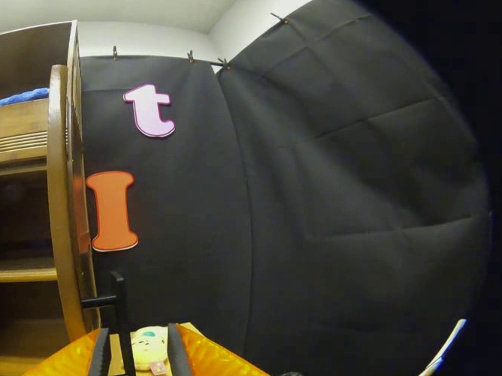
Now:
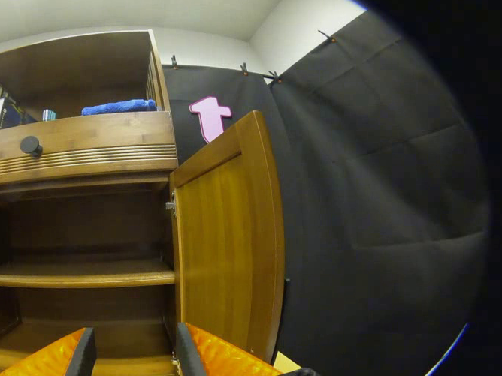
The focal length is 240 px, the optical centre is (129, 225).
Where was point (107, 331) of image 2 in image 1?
[37, 329]
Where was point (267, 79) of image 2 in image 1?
[216, 66]
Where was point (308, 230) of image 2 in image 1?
[256, 221]
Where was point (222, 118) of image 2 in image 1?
[160, 105]
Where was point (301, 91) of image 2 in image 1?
[250, 75]
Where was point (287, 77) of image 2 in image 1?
[236, 63]
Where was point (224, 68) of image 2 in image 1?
[168, 57]
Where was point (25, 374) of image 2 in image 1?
on the gripper
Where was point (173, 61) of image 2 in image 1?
[114, 52]
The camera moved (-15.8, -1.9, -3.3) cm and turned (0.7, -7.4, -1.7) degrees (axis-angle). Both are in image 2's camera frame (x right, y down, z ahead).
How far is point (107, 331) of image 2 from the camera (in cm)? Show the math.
Match in image 1: (37, 329)
Lens distortion: too large to triangulate
Depth: about 79.6 cm
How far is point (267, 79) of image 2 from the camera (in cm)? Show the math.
Match in image 1: (216, 66)
Lens distortion: too large to triangulate
Depth: about 99.5 cm
